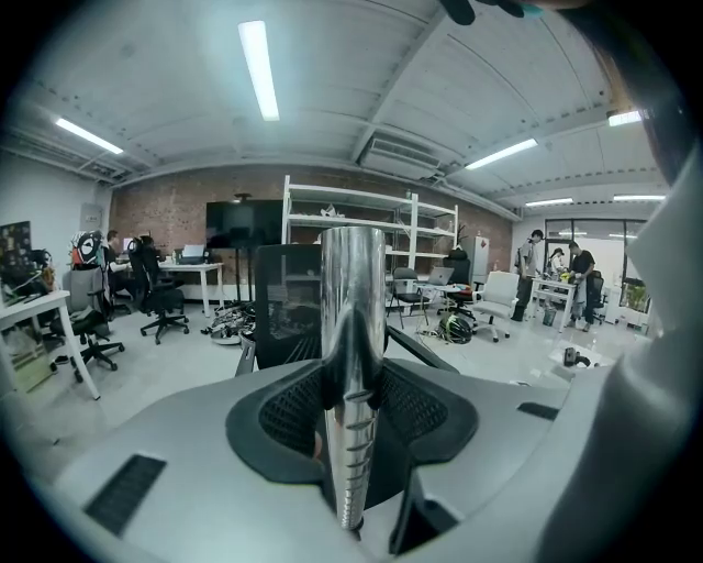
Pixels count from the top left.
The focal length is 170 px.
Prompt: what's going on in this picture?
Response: it's a fisheye view of a bright workshop-style office with desks, office chairs, white shelving against a brick wall and a few people, with a shiny metal tube up close in front of the camera.

Prompt: Say the depth of the point at pixel <352, 363>.
Response: 0.09 metres

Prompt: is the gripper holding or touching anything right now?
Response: yeah, it looks like it's got a shiny metal tube between its black padded fingers.

